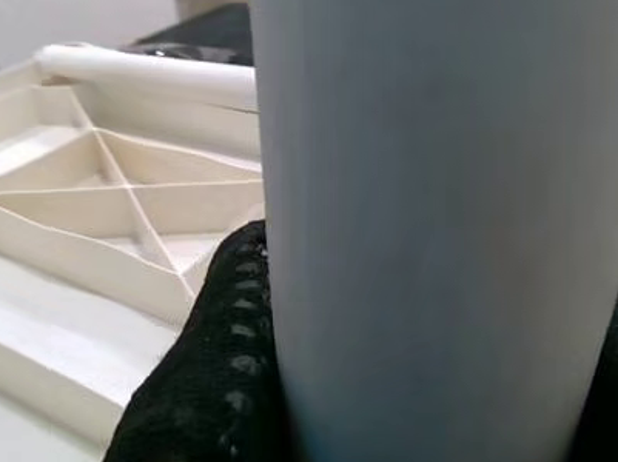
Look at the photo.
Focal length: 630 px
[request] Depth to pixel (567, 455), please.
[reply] 68 mm.
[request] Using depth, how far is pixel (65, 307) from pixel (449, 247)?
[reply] 287 mm.
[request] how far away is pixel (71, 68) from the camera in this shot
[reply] 480 mm.
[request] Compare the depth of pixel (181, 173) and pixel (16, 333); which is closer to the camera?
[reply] Pixel (16, 333).
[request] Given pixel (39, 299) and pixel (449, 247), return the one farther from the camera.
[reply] Pixel (39, 299).
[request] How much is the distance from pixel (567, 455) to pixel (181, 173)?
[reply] 342 mm.
